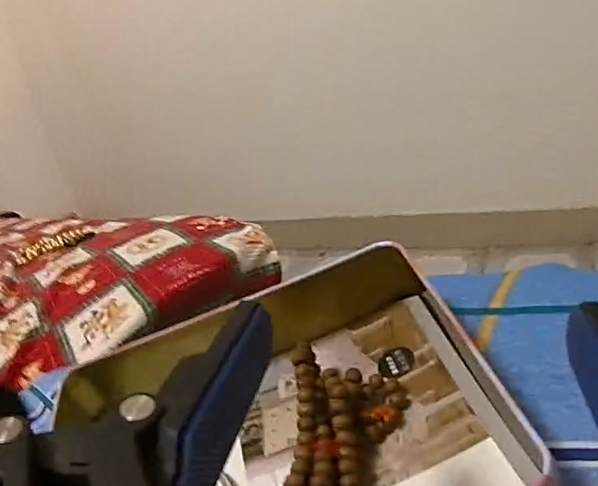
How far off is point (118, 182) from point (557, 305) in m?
1.99

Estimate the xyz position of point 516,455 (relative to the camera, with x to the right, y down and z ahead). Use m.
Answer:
(0.078, 0.085, 0.164)

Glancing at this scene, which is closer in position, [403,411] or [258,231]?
[403,411]

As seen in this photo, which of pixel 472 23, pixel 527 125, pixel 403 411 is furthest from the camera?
pixel 527 125

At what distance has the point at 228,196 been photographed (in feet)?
5.57

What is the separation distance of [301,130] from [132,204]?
95.8cm

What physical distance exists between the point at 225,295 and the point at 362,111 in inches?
35.45

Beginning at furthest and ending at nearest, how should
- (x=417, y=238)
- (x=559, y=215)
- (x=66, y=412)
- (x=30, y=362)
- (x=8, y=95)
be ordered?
1. (x=8, y=95)
2. (x=417, y=238)
3. (x=559, y=215)
4. (x=30, y=362)
5. (x=66, y=412)

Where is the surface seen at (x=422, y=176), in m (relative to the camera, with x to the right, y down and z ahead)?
(0.335, -0.179, 1.294)

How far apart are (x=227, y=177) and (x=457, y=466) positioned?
152.9 centimetres

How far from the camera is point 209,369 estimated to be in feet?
0.32

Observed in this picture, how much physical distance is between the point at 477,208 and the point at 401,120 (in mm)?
322

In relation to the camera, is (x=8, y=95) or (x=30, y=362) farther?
(x=8, y=95)

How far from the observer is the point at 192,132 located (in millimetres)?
1602

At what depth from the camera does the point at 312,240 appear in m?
1.63

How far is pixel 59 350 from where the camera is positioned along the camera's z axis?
0.39 meters

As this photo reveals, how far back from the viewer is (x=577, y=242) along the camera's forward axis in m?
1.17

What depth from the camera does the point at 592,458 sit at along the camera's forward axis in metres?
0.15

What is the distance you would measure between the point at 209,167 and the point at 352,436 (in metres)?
1.54

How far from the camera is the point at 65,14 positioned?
5.260ft

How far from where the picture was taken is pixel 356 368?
9.38 inches

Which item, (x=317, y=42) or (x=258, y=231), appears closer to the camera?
(x=258, y=231)

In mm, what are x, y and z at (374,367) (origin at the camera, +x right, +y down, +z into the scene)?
(35, 61, 233)
